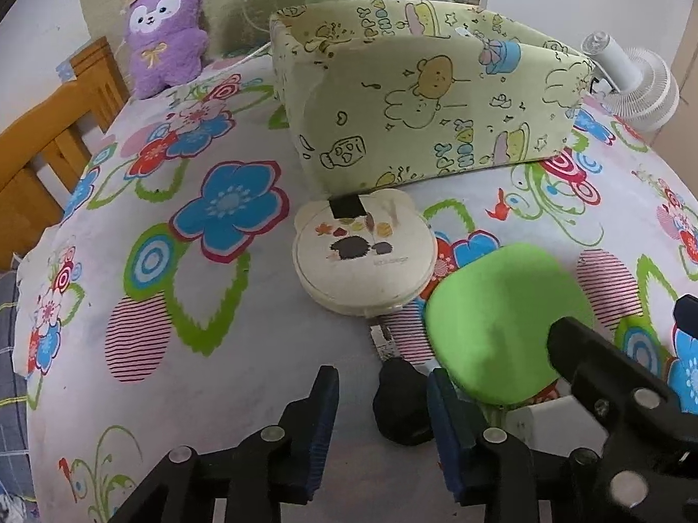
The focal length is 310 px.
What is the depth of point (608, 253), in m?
0.172
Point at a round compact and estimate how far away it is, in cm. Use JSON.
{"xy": [365, 265], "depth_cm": 15.0}
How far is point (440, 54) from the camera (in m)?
0.108
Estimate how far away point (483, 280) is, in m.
0.151
